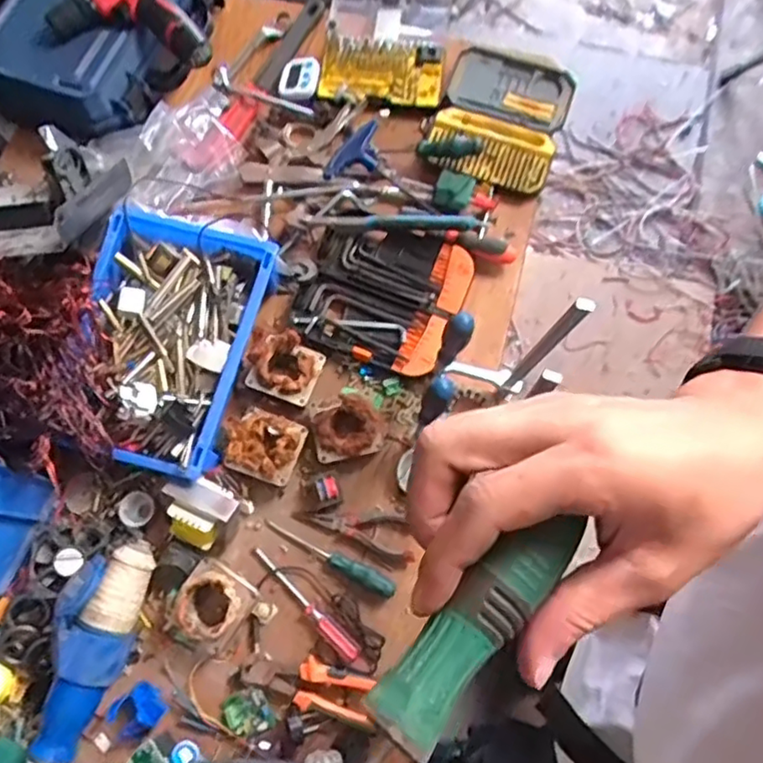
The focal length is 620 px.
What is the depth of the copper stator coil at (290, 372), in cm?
80.7
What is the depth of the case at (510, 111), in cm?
95.4
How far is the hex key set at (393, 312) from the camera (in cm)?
86.4
